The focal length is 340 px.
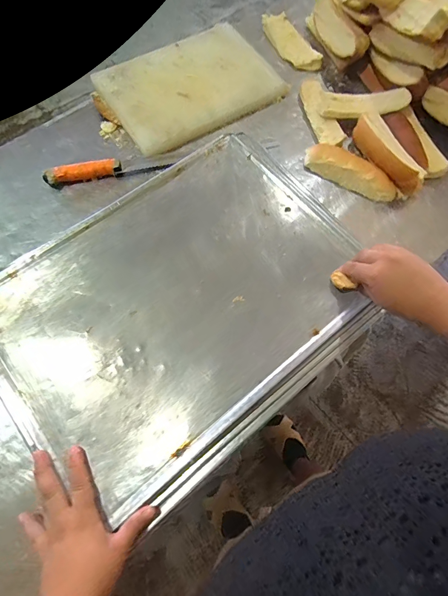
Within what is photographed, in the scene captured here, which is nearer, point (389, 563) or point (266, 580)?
point (389, 563)

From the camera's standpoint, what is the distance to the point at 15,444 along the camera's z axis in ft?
1.33

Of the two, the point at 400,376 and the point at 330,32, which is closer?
the point at 330,32

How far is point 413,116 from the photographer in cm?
57.5

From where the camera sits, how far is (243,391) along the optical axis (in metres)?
0.40

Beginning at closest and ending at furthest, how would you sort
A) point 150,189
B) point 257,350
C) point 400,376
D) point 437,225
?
point 257,350
point 150,189
point 437,225
point 400,376

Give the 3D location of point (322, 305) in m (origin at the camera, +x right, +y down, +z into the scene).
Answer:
(0.127, 0.010, 0.431)

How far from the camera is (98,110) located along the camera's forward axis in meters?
0.59

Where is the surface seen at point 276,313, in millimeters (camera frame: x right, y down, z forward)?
(67, 19, 431)

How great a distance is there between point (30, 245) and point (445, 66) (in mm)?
707

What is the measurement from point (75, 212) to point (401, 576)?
0.55 m

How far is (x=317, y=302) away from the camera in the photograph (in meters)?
0.43

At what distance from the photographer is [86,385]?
39.3 centimetres

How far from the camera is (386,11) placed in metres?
0.53

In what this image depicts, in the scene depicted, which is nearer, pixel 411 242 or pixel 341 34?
pixel 411 242

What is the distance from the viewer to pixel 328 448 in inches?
46.60

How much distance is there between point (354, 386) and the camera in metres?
1.25

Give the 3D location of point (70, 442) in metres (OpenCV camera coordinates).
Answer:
(-0.169, 0.160, 0.370)

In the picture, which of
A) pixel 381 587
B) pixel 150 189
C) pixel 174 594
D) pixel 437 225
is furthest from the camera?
pixel 174 594

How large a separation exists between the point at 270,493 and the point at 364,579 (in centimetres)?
110.8

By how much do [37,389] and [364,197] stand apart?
0.55m

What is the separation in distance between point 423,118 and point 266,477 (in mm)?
1089

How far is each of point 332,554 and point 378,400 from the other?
48.45 inches
